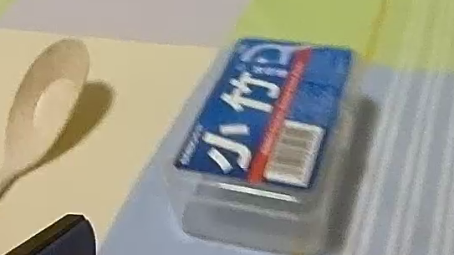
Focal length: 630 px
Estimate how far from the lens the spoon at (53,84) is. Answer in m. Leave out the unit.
0.266
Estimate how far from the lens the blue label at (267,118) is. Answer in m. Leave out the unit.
0.217
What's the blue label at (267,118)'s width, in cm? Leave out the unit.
4.7
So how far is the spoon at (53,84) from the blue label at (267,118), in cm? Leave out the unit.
11.0
